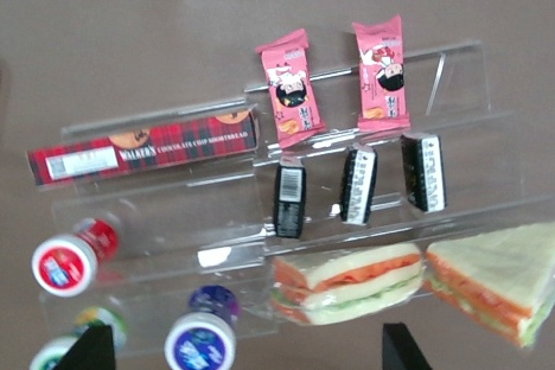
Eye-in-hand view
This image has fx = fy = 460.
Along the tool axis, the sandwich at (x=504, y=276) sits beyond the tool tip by 208 mm.
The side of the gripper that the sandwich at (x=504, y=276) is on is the right.
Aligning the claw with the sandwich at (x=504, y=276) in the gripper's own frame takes 189 mm right and 59 mm down.
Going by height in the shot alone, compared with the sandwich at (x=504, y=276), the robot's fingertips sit lower.
